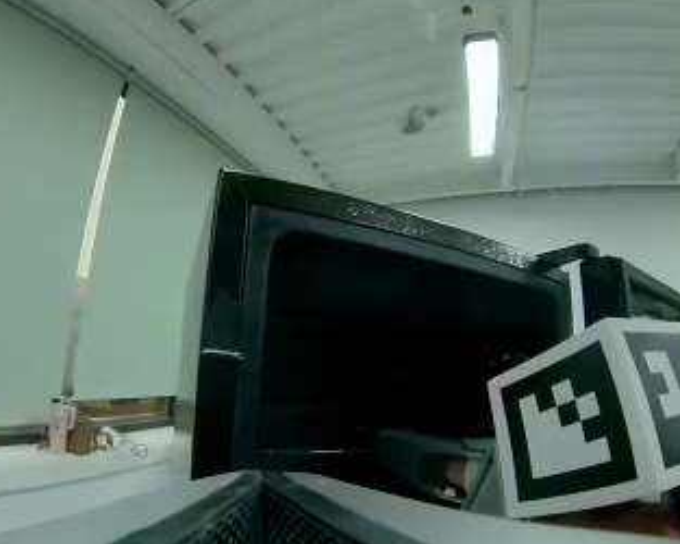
(1) What depth does the camera see the point at column 164, row 196 at (m)?
Solution: I'd say 1.92 metres.
(2) distance camera the point at column 472, row 468
Answer in m.
Solution: 0.16 metres, roughly.
(3) Depth to the point at column 200, row 151, please. Answer in m.
Solution: Roughly 2.27 metres from the viewpoint.
(4) Work out how far the point at column 101, row 131 is from the camera's viewpoint. Answer in m.
Solution: The camera is 1.49 metres from the point at column 101, row 131.
(5) What is the distance between the camera and the point at column 370, row 144 (m)?
Solution: Estimated at 3.16 metres.
(6) distance from camera to the point at column 98, row 114 (m)?
Solution: Estimated at 1.47 metres.
(7) Need depth of the point at column 496, row 225 from the camera. Answer in m.
Solution: The camera is 3.48 metres from the point at column 496, row 225.
